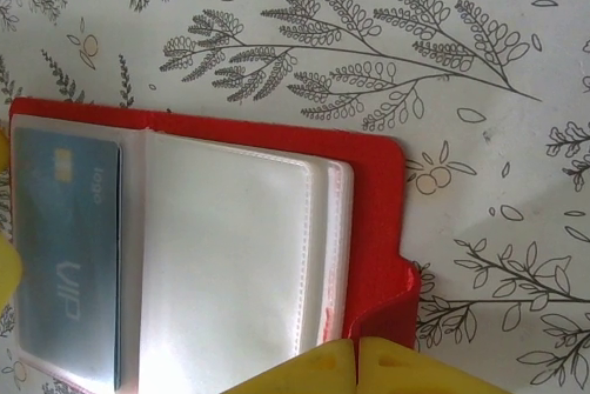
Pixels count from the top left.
Operator: Hand placement for shoving the teal-blue credit card seen at [66, 175] toward the gripper: right or left side of it, from the camera's view?
Robot: left
Operator: On which side of the teal-blue credit card seen at [66, 175], left or right as the camera sees it, should a brace go so it doesn't tip when the gripper pushes it sideways?
Robot: left
Operator: If I push the red cover seen at [384, 281] from its right side, will it move away from the centre or toward the centre of the photo?
Robot: toward the centre
Operator: If this photo were cut into a left photo and a right photo, which one, left or right, would the red cover seen at [384, 281] mostly fit into?
Robot: right
